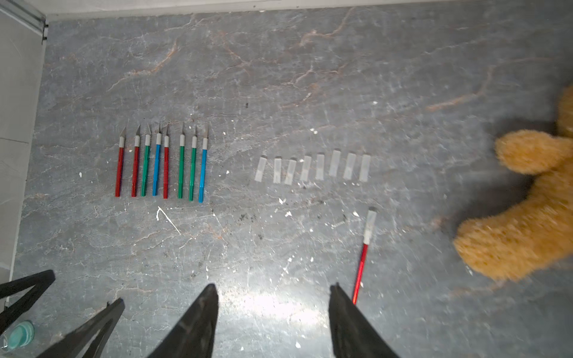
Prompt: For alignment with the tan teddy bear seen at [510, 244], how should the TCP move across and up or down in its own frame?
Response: It's 27.5 cm right and 8.1 cm down in the gripper's frame.

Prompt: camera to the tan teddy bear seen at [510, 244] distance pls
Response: About 23.6 cm.

